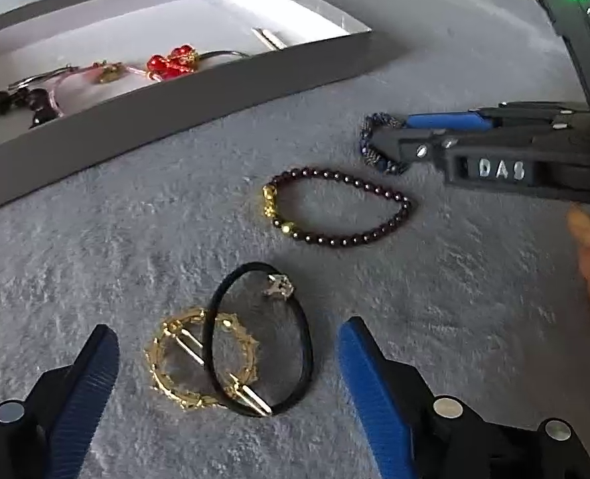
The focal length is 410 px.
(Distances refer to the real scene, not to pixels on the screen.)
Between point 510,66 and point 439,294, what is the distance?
326mm

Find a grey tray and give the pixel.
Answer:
[138, 134]

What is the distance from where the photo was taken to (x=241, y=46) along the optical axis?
27.7 cm

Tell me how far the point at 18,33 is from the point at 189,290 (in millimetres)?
271

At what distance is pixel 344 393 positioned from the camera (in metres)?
0.139

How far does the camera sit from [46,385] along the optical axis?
2.92 inches

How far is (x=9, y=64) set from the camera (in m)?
0.235

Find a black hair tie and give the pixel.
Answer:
[261,340]

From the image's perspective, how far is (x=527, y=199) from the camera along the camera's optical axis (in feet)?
0.744

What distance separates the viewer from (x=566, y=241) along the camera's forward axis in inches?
8.28

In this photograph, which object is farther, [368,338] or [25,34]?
[25,34]

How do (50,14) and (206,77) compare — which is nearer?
(206,77)

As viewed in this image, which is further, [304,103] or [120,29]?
[120,29]

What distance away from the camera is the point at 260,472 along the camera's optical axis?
0.117 m

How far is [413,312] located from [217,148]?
0.411ft

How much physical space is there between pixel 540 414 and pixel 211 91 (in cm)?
22.2

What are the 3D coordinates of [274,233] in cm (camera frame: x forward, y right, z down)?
(17.8, -0.9, -0.2)

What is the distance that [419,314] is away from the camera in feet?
0.539

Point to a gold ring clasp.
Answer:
(194, 369)

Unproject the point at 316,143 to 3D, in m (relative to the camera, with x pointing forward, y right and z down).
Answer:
(0.221, 0.013, -0.052)

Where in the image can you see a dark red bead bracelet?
(337, 207)
